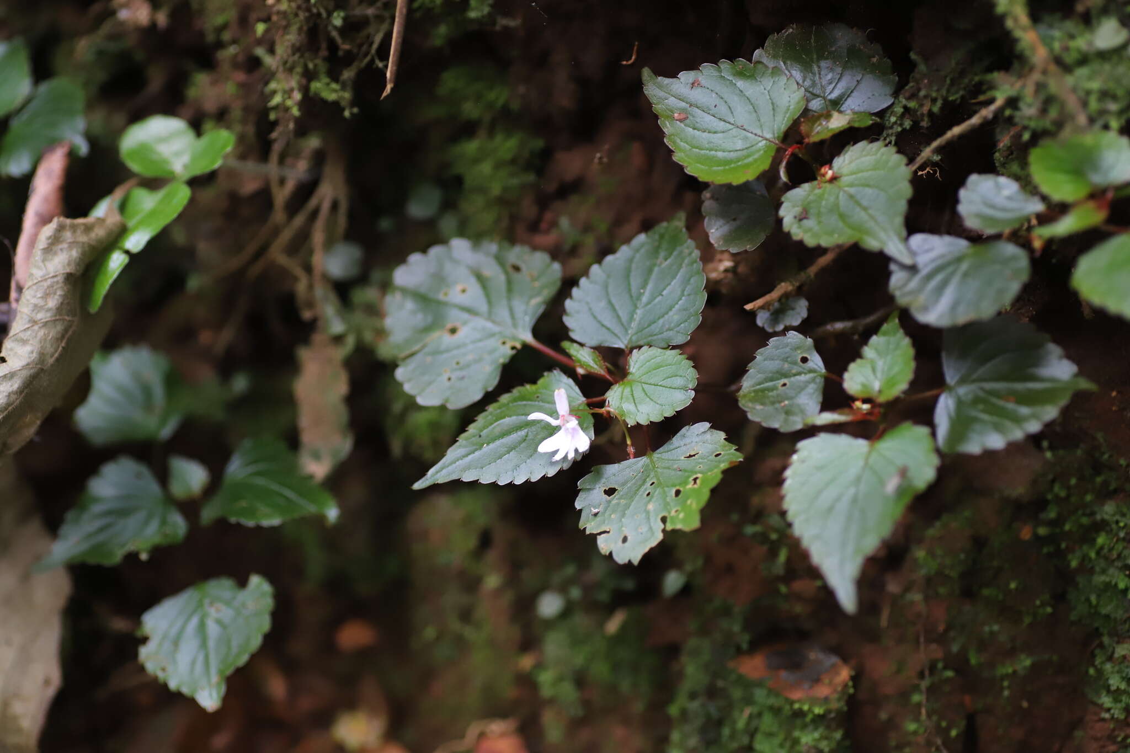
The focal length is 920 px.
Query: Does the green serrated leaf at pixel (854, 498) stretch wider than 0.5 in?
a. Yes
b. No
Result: a
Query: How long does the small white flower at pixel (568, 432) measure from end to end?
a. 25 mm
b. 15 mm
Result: b
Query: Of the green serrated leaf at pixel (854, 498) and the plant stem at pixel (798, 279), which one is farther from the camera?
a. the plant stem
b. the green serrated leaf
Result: a
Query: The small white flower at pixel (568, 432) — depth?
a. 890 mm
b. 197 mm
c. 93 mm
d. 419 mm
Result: b
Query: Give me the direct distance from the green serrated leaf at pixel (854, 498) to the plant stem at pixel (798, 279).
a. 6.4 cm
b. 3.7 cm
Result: a
